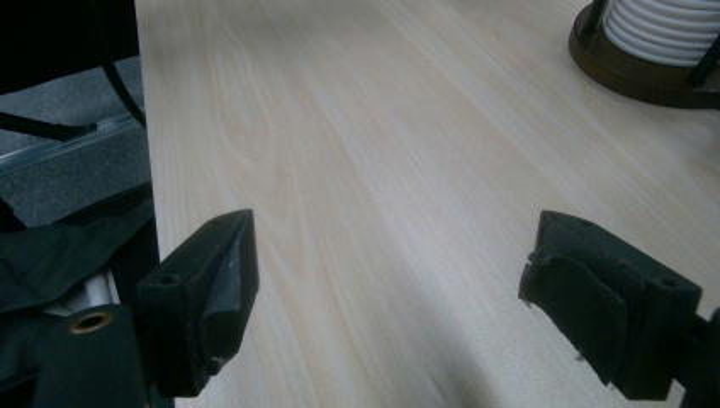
Prompt: Which is closer: pixel (262,230), pixel (141,140)?
Response: pixel (262,230)

Prompt: Which object has the greater depth, pixel (517,84) or pixel (82,308)?
Response: pixel (82,308)

Prompt: From where this photo was taken, how far away is pixel (235,337) (cm)? No need to be exact. Leave out the unit.
Response: 8

Prompt: Which is farther away in this picture, pixel (343,79) or pixel (123,148)?
Response: pixel (123,148)

